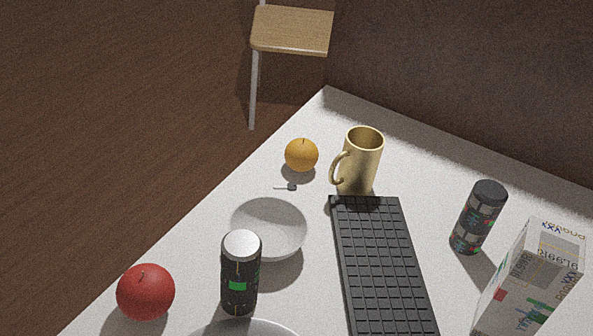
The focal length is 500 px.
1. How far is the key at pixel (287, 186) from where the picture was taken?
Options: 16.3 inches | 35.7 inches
35.7 inches
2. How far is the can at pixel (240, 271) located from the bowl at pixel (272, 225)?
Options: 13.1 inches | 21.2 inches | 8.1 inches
8.1 inches
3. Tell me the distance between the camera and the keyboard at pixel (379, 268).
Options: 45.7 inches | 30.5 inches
30.5 inches
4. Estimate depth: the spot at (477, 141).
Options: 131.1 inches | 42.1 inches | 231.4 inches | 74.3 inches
42.1 inches
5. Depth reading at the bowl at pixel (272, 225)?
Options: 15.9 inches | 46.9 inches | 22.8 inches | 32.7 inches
32.7 inches
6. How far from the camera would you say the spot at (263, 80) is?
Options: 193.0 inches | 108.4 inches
108.4 inches
